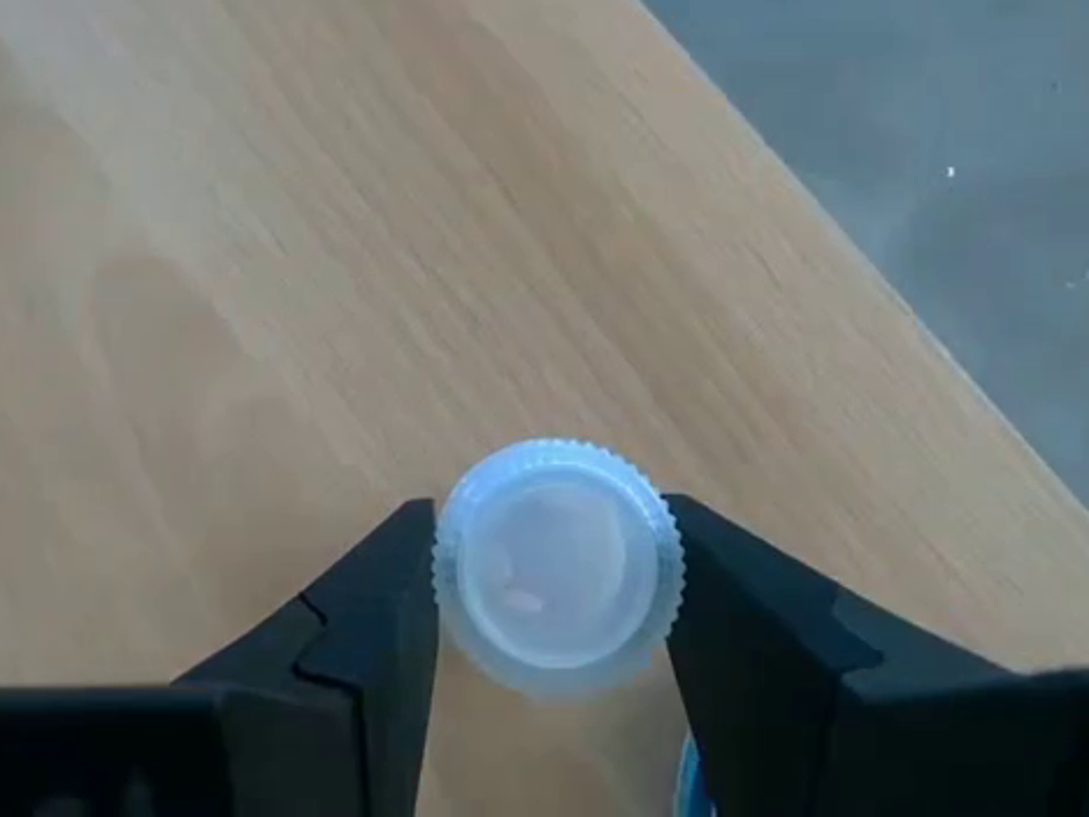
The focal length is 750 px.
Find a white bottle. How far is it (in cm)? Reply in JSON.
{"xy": [553, 558], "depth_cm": 9.1}
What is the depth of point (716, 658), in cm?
8.1
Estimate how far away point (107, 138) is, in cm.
14.9
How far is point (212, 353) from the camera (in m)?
0.147
